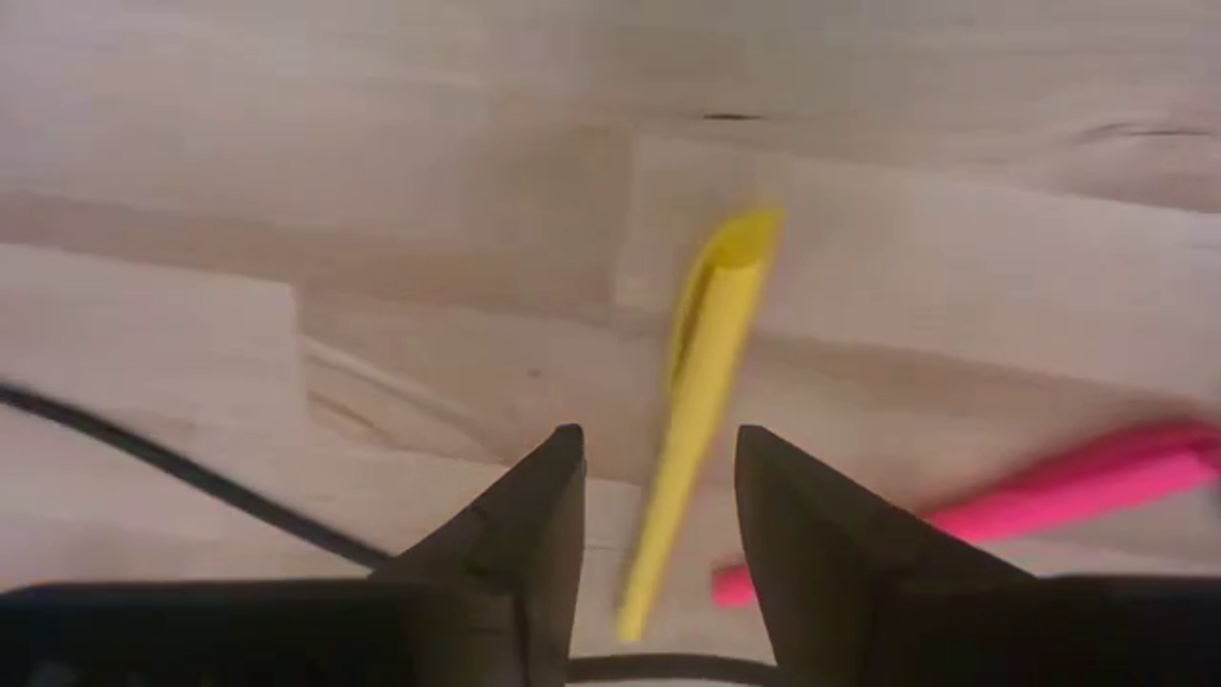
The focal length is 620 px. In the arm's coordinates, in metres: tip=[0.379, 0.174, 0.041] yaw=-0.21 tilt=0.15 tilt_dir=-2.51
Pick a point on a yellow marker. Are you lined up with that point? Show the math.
Yellow marker: pixel (697, 399)
Going straight down, the gripper lands at: (667, 341)
Offset right in the picture: about 0.008 m
Offset up in the picture: about -0.013 m
Picture right, in the arm's axes = (cos(yaw), sin(yaw)) = (cos(-0.21), sin(-0.21)) = (0.978, -0.208)
Picture up, in the arm's axes = (-sin(yaw), cos(yaw)) = (0.208, 0.978)
Move = offset right * picture right + offset up * picture up = 0.008 * (0.978, -0.208) + (-0.013) * (0.208, 0.978) = (0.005, -0.014) m
Goal = tip + move = (0.379, 0.174) + (0.005, -0.014) = (0.384, 0.160) m
Length of the move = sqrt(0.005^2 + (-0.014)^2) = 0.015 m
Lined up (within 0.02 m)? 0.015 < 0.02, so yes
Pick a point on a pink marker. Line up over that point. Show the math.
Pink marker: pixel (1069, 485)
Going straight down, the gripper lands at: (667, 341)
Offset right in the picture: about 0.103 m
Offset up in the picture: about -0.036 m
Picture right, in the arm's axes = (cos(yaw), sin(yaw)) = (cos(-0.21), sin(-0.21)) = (0.978, -0.208)
Picture up, in the arm's axes = (-sin(yaw), cos(yaw)) = (0.208, 0.978)
Move = offset right * picture right + offset up * picture up = 0.103 * (0.978, -0.208) + (-0.036) * (0.208, 0.978) = (0.093, -0.057) m
Goal = tip + move = (0.379, 0.174) + (0.093, -0.057) = (0.472, 0.117) m
Length of the move = sqrt(0.093^2 + (-0.057)^2) = 0.109 m
Lined up before the move (within 0.02 m)? 0.109 >= 0.02, so no
